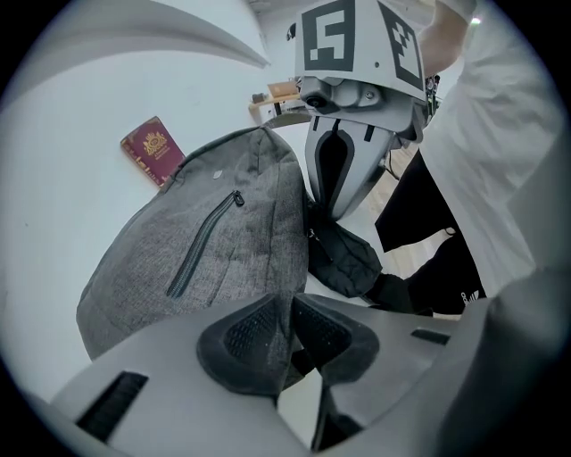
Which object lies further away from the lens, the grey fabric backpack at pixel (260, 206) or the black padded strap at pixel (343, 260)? The grey fabric backpack is farther.
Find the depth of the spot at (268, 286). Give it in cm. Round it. 12cm from the camera.
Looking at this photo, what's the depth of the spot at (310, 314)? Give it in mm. Maybe 82mm.
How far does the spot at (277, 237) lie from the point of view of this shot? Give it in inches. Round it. Looks like 5in.
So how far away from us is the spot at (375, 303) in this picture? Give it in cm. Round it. Roughly 11cm from the viewpoint.
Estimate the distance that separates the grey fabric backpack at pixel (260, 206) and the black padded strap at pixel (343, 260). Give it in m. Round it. Looks like 0.11m.
